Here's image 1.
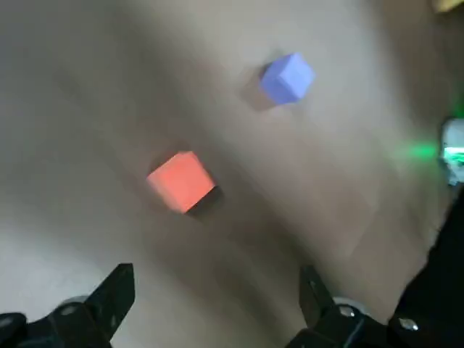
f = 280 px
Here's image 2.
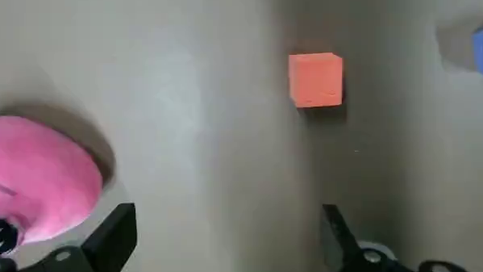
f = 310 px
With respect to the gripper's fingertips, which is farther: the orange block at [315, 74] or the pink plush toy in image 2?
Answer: pink plush toy
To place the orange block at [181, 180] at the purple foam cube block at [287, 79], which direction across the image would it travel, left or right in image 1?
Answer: right
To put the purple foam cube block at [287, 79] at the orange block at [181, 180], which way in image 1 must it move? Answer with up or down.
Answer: down
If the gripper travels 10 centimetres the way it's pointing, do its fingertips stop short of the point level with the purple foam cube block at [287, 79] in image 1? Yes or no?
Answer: Yes.
